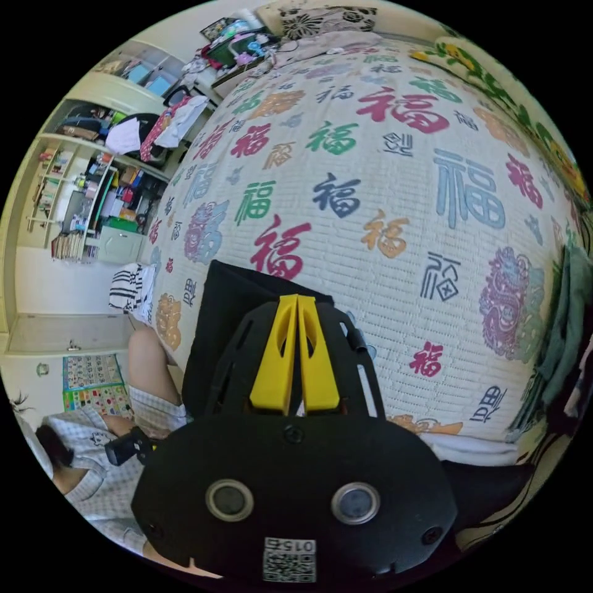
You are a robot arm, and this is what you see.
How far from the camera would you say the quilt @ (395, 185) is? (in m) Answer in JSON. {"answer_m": 0.207}
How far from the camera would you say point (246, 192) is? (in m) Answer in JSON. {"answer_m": 0.332}
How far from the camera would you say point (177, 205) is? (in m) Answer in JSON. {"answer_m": 0.477}
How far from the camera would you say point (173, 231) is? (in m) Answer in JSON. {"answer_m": 0.470}
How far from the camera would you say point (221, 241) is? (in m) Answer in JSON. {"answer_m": 0.354}
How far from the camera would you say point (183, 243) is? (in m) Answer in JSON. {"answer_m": 0.430}
